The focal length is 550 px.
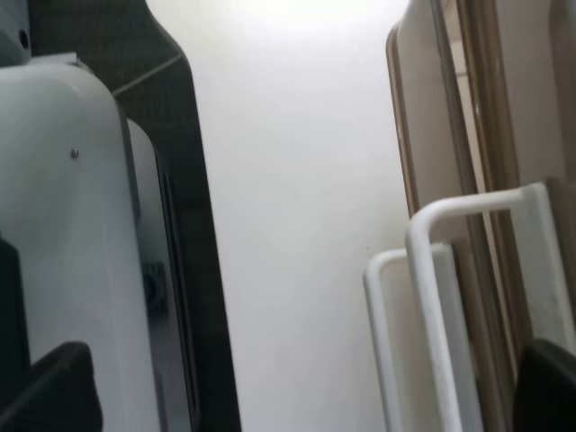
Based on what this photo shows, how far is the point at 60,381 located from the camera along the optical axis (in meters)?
0.10

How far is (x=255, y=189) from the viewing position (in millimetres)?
364

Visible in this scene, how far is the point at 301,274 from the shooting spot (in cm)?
36.1

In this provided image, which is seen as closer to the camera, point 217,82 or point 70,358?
point 70,358

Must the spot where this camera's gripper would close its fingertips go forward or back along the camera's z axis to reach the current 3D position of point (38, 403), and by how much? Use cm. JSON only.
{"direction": "back", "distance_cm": 2.8}

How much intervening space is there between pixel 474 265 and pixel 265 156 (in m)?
0.20

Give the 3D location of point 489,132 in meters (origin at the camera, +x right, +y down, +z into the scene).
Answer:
(0.068, -0.029, 0.189)

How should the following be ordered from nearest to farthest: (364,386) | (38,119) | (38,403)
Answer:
(38,403) < (364,386) < (38,119)

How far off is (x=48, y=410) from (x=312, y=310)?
0.28 meters

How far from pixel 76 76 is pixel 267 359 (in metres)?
0.40

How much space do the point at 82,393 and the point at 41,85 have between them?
55.2cm

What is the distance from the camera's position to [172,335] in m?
0.79

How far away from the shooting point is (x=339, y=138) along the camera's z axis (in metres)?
0.37

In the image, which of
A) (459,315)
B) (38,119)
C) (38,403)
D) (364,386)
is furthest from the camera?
(38,119)

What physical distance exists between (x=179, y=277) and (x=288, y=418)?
22.79 inches

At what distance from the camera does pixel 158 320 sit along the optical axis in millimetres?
747

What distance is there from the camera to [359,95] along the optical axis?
1.218 ft

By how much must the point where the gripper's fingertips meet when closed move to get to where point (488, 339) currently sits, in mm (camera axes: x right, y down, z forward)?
(67, 13, 74)

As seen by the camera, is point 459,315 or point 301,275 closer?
point 459,315

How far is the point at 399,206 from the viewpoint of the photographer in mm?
367

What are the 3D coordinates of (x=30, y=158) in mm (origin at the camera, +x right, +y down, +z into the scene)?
(-267, -60, 568)

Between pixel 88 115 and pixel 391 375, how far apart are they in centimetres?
47.8

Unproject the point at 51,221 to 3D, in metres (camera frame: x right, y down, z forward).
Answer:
(-0.242, 0.005, 0.561)

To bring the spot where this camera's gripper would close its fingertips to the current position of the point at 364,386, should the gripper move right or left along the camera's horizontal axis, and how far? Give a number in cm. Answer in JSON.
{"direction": "right", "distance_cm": 4.6}

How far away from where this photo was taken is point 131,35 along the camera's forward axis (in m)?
1.36

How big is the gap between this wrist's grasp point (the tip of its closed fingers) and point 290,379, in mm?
248

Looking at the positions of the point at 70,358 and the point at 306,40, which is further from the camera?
the point at 306,40
